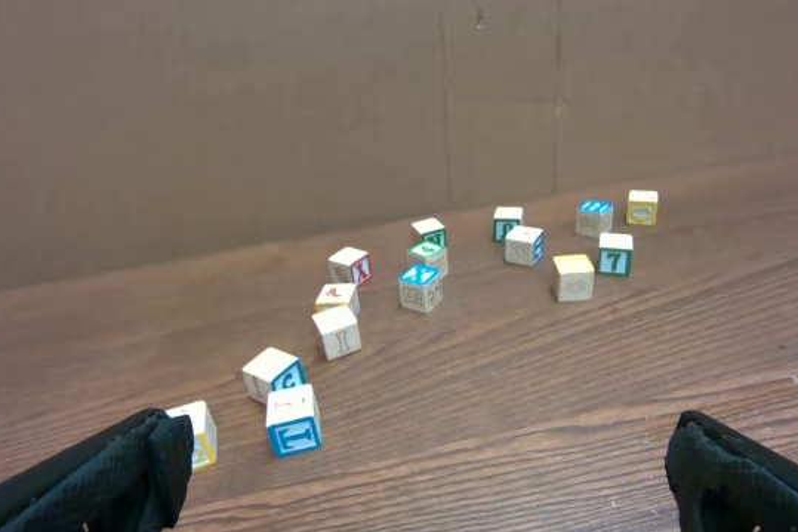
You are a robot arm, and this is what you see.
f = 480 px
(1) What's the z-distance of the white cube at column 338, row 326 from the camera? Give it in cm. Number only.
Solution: 38.4
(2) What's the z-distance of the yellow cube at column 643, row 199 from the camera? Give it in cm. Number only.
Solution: 54.0
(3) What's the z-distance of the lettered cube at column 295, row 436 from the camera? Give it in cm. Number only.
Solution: 30.5
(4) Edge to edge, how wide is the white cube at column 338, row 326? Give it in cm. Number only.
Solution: 3.0
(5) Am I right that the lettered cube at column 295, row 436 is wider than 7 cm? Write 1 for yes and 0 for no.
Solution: 0
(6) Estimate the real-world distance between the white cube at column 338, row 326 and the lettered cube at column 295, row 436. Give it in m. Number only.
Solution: 0.101
